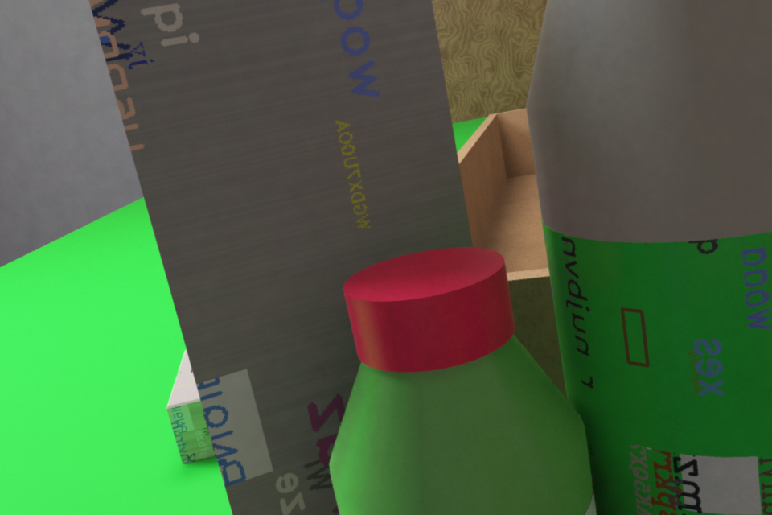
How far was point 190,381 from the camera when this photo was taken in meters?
0.34

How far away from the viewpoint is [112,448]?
0.36m

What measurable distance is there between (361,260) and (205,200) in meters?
0.04

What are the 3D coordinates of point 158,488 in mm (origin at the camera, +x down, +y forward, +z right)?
(97, 310, -95)

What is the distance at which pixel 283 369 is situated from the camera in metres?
0.16

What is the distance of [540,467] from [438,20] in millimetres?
1513

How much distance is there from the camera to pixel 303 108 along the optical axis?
0.15 meters

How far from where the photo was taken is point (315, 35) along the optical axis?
151 mm

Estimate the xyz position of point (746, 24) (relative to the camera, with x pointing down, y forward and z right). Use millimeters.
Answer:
(-34, 110, 53)

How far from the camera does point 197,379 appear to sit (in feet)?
0.51

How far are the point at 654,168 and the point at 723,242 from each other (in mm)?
16

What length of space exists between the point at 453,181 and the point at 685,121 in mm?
62

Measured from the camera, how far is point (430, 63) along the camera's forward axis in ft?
0.52

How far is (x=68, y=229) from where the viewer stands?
314.2 cm

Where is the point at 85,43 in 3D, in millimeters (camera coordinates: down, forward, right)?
(-835, 2885, -1170)

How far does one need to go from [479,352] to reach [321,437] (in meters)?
0.06

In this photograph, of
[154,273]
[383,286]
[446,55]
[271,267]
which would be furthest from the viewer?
[446,55]

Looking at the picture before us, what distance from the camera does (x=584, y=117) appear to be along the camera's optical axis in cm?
12.2

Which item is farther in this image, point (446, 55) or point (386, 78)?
point (446, 55)

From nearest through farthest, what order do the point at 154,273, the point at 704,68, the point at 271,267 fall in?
the point at 704,68 → the point at 271,267 → the point at 154,273

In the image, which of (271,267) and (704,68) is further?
(271,267)

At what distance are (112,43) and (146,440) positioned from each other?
262 mm

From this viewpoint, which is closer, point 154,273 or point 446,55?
point 154,273
